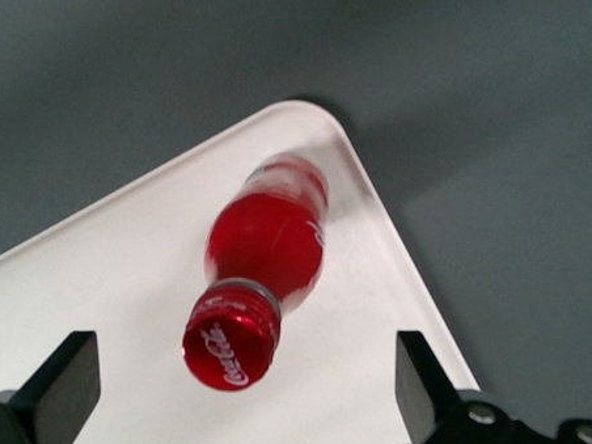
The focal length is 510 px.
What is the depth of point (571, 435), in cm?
8.9
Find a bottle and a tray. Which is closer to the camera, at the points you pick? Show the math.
Bottle: pixel (262, 262), depth ≈ 18.8 cm
Tray: pixel (114, 271), depth ≈ 34.2 cm
Depths: 18.8 < 34.2
Closer: bottle
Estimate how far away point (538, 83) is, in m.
0.293
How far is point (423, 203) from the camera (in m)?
0.313
